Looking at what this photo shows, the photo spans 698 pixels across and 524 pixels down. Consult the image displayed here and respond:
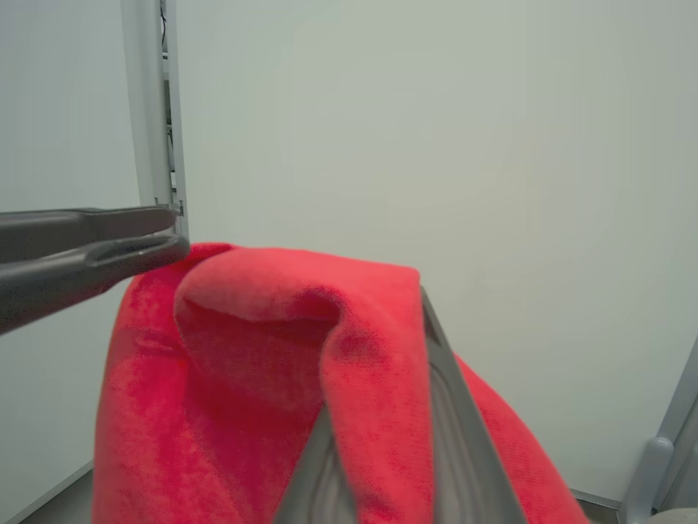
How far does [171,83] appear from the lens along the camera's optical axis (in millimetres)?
616

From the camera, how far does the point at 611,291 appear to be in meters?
0.475

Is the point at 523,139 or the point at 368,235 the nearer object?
the point at 523,139

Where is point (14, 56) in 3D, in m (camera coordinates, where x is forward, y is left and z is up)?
(0.419, 0.379, 0.233)

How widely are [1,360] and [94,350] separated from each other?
12.1cm

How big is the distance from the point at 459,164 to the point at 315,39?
276 millimetres

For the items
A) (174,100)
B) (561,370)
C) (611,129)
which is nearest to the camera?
(611,129)

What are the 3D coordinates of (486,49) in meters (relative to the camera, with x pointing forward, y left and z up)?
(0.442, -0.179, 0.276)

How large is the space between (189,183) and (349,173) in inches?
12.86

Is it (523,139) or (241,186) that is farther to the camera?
(241,186)

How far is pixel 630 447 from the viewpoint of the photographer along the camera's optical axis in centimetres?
51.5

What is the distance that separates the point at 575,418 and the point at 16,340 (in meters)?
0.819

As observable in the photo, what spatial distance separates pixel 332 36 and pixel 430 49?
0.144 m

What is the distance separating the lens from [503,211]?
502mm

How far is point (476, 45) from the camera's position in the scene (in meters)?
0.444

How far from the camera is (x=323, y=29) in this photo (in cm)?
51.2

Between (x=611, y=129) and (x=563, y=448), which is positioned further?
(x=563, y=448)

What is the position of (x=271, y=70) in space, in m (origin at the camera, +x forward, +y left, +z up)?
(0.561, 0.118, 0.295)

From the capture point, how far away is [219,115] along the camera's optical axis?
62.3 centimetres

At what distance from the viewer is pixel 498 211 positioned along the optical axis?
0.504 m

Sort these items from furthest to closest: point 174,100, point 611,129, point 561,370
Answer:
point 174,100 > point 561,370 > point 611,129

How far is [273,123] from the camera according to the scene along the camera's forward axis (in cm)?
59.0

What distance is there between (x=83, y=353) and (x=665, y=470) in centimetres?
92.1
